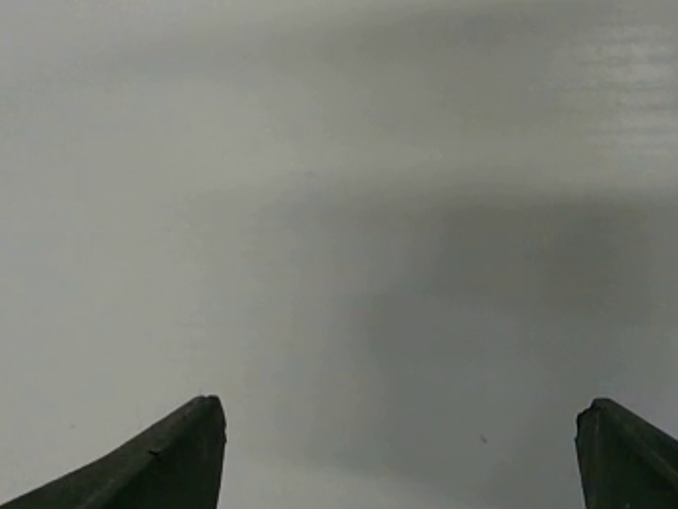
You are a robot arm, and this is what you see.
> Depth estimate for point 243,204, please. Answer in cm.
23.3 cm.
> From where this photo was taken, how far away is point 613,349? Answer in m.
0.191 m.
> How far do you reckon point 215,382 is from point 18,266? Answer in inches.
3.4 in.
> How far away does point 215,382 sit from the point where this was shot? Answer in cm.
25.2 cm.
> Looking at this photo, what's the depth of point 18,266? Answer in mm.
281 mm.
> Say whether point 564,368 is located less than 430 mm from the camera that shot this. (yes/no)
Yes.
